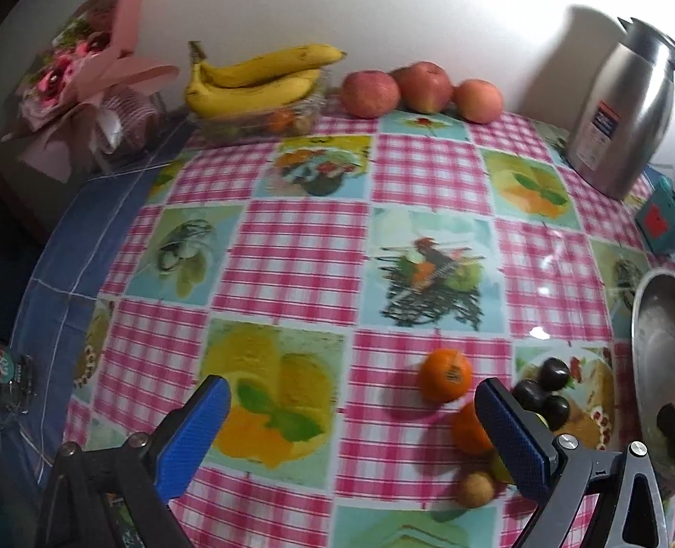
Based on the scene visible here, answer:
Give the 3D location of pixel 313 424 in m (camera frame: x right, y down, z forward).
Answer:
(-0.017, 0.100, 0.178)

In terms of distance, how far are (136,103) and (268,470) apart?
47.3cm

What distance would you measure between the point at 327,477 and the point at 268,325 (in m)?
0.119

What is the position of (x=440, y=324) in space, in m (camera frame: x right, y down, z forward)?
(0.076, 0.037, 0.205)

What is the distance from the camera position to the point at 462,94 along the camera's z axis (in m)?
0.314

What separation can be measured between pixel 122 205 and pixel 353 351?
0.370m

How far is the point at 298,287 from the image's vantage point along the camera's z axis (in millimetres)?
232

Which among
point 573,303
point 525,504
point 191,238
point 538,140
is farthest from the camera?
point 538,140

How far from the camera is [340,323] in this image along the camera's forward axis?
0.214 meters

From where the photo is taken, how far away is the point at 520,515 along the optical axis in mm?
122

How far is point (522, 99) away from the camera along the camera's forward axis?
1.097 ft

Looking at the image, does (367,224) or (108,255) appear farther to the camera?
(108,255)

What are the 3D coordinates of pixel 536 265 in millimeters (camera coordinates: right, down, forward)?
(178, -10, 221)

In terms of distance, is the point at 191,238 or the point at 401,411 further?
the point at 191,238

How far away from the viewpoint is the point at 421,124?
1.112ft

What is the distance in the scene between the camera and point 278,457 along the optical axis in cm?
16.7

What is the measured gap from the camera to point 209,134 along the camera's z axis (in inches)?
13.25

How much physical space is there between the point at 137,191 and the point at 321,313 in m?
0.328

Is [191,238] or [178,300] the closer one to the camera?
[178,300]

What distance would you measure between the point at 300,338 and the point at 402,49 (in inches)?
15.81

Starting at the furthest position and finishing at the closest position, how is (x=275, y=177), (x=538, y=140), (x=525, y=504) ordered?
1. (x=538, y=140)
2. (x=275, y=177)
3. (x=525, y=504)

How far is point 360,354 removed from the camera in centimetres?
20.1

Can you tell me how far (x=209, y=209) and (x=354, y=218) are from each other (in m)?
0.154
